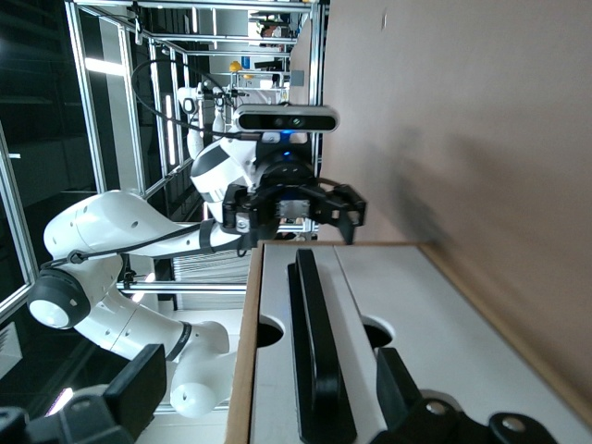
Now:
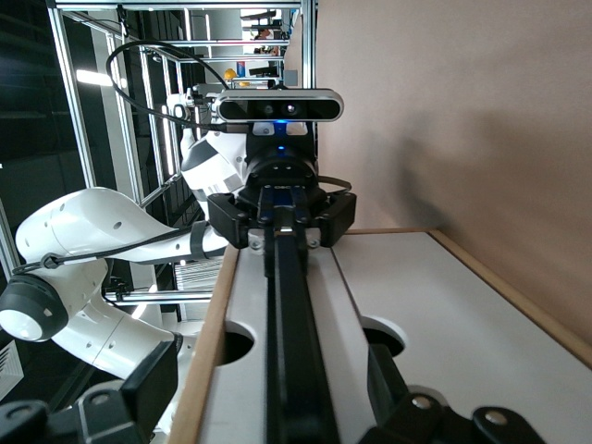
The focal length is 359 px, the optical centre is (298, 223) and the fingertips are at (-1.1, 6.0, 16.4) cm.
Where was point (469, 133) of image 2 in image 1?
[454, 155]
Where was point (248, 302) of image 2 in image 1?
[274, 299]
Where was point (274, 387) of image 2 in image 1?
[307, 362]
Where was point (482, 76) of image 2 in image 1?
[467, 106]
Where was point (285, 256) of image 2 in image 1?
[305, 263]
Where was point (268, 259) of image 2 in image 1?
[290, 265]
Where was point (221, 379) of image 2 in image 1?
[262, 356]
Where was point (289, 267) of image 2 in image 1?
[309, 273]
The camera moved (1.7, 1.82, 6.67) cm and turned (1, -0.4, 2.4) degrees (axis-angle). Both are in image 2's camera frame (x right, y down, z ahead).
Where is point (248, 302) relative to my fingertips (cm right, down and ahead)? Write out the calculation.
Same point in image 1: (274, 299)
Lens distortion: small
Corrected for the turn = (274, 299) rotated by (-1, 0.4, -2.4) degrees = (280, 306)
Shift in x = 280 − 248 = 32 px
Pixels from centre = 280 − 298 = -18 px
Depth = (focal length × move right − pixels from centre × move ahead) ÷ shift = (359 × 1.7 − (-18) × 6.67) ÷ 32 = (610.3 − (-120.06)) ÷ 32 = 730.36 ÷ 32 = 22.8 cm
Right of the camera = (x − centre x) × depth ÷ focal length = (248 − 298) × 22.8 ÷ 359 = -3.2 cm
Down from the camera = (y − centre y) × depth ÷ focal length = (302 − 223) × 22.8 ÷ 359 = 5.0 cm
Offset = (right, down, depth) − fingertips = (-3.2, 5.0, 22.8) − (-1.1, 6.0, 16.4) = (-2.1, -1.0, 6.4) cm
Is that point where the fingertips would close? no
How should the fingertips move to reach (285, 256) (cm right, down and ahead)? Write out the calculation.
Same point in image 1: (305, 263)
Lens distortion: small
Corrected for the turn = (305, 263) rotated by (-1, 0.4, -2.4) degrees = (309, 269)
Shift in x = 309 − 285 = 24 px
Pixels from centre = 309 − 298 = 11 px
Depth = (focal length × move right − pixels from centre × move ahead) ÷ shift = (359 × 1.7 − 11 × 6.67) ÷ 24 = (610.3 − 73.37) ÷ 24 = 536.93 ÷ 24 = 22.4 cm
Right of the camera = (x − centre x) × depth ÷ focal length = (285 − 298) × 22.4 ÷ 359 = -0.8 cm
Down from the camera = (y − centre y) × depth ÷ focal length = (256 − 223) × 22.4 ÷ 359 = 2.1 cm
Offset = (right, down, depth) − fingertips = (-0.8, 2.1, 22.4) − (-1.1, 6.0, 16.4) = (0.3, -3.9, 6.0) cm
Is that point where the fingertips would close? no
